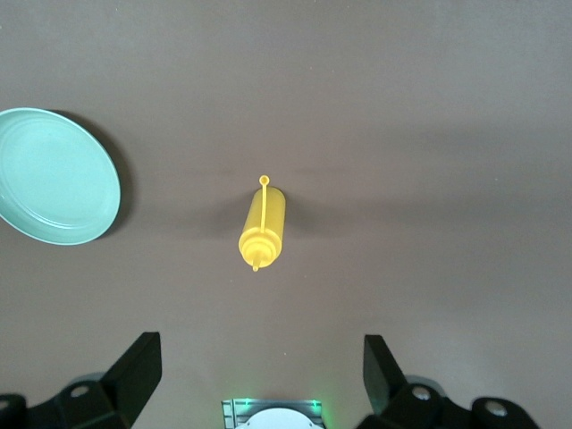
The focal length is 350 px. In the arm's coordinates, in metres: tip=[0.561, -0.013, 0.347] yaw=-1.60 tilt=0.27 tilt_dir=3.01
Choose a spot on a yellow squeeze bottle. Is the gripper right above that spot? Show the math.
Yellow squeeze bottle: at (261, 239)
Going straight down, the gripper lands at: (284, 166)
Error right in the picture ≈ -0.021 m
Error up in the picture ≈ -0.042 m
Picture right, in the arm's axes = (cos(yaw), sin(yaw)) = (cos(-1.60), sin(-1.60)) = (-0.029, -1.000)
Picture up, in the arm's axes = (-sin(yaw), cos(yaw)) = (1.000, -0.029)
Move = error right × picture right + error up × picture up = -0.021 × (-0.029, -1.000) + (-0.042) × (1.000, -0.029) = (-0.041, 0.022) m
New position = tip + move = (0.561, -0.013) + (-0.041, 0.022) = (0.520, 0.009) m
Distance to move = √((-0.041)² + 0.022²) = 0.047 m
Lined up (within 0.02 m)? 0.047 ≥ 0.02, so no
